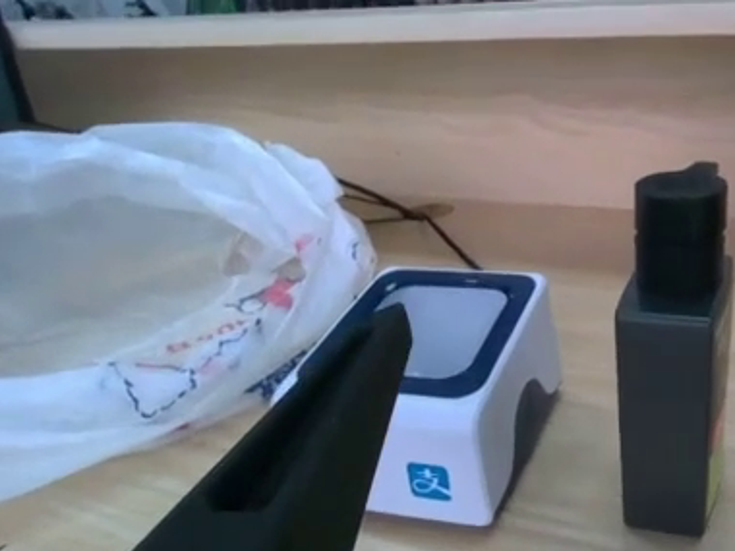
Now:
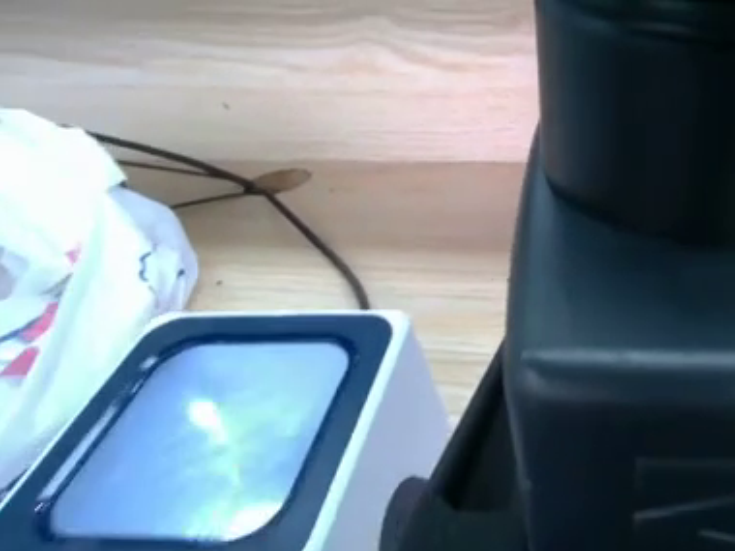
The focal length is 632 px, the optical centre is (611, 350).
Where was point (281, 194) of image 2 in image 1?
[433, 219]
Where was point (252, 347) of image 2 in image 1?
[447, 288]
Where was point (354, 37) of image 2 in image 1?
[504, 107]
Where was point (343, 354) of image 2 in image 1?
[503, 295]
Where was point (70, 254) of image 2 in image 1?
[297, 244]
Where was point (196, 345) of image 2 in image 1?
[411, 285]
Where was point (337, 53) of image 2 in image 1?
[489, 118]
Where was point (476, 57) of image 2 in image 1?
[594, 126]
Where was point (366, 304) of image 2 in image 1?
hidden
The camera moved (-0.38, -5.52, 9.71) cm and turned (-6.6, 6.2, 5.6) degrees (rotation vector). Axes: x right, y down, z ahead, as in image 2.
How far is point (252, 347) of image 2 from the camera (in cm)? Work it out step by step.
In image 1: (447, 288)
Lens distortion: small
Corrected for the turn = (447, 288) rotated by (6.6, -6.2, -5.6) degrees = (359, 231)
Shift in y = 231 − 347 = -116 px
Pixels from centre = 231 − 350 = -119 px
Depth = (focal length × move down − pixels from centre × move ahead) / shift = (632 × (-5.52) − (-119) × 9.71) / (-116) = (-3488.64 − (-1155.49)) / (-116) = -2333.15 / (-116) = 20.1 cm
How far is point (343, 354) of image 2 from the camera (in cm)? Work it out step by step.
In image 1: (503, 295)
Lens distortion: small
Corrected for the turn = (503, 295) rotated by (6.6, -6.2, -5.6) degrees = (420, 233)
Shift in y = 233 − 354 = -121 px
Pixels from centre = 233 − 350 = -117 px
Depth = (focal length × move down − pixels from centre × move ahead) / shift = (632 × (-5.52) − (-117) × 9.71) / (-121) = (-3488.64 − (-1136.07)) / (-121) = -2352.57 / (-121) = 19.4 cm
